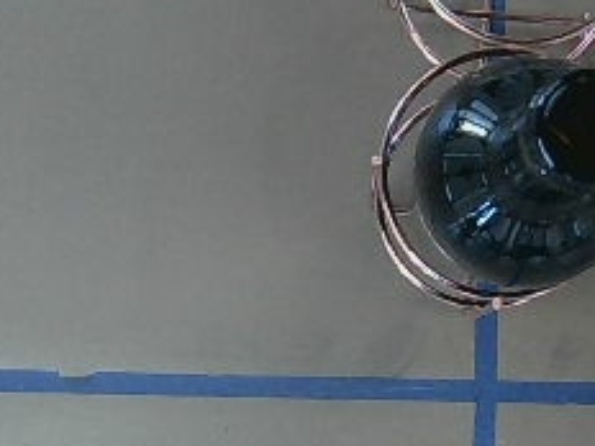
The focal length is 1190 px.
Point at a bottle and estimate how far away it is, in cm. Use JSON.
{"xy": [532, 147], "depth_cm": 27.4}
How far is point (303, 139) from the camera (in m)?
0.526
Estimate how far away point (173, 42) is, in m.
0.525
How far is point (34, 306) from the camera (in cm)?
52.8
